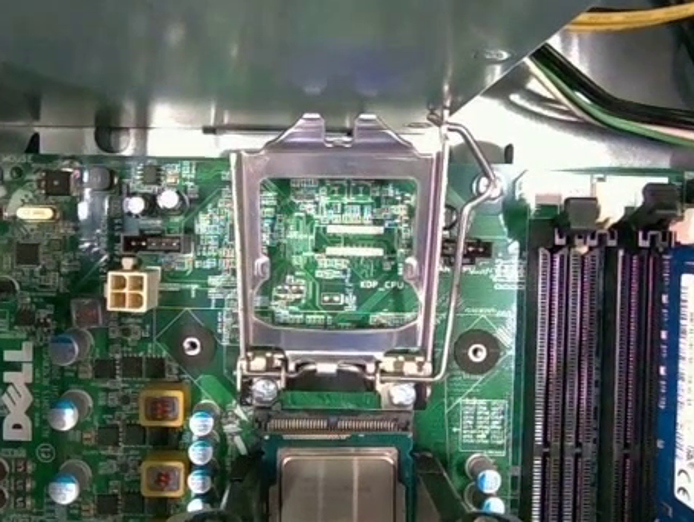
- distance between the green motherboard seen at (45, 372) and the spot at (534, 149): 6 in
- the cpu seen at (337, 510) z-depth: 6 in
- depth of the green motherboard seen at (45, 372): 6 in
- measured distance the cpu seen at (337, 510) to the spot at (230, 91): 4 in
